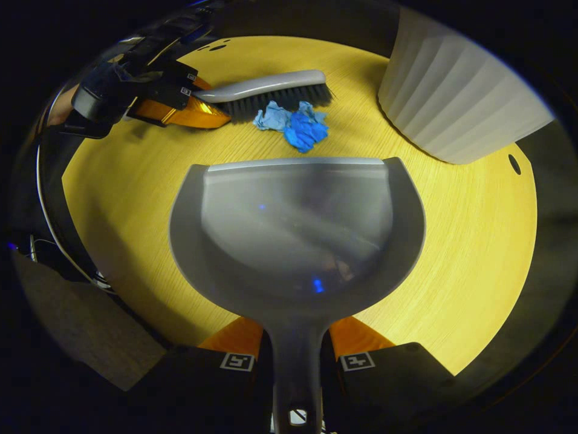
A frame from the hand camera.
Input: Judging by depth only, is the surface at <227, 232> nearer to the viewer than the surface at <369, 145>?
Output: yes
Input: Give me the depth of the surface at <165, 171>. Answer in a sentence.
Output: Seen from the camera, the surface at <165, 171> lies at a depth of 22.9 cm.
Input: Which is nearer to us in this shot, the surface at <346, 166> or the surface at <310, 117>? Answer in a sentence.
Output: Out of the surface at <346, 166> and the surface at <310, 117>, closest to the camera is the surface at <346, 166>.
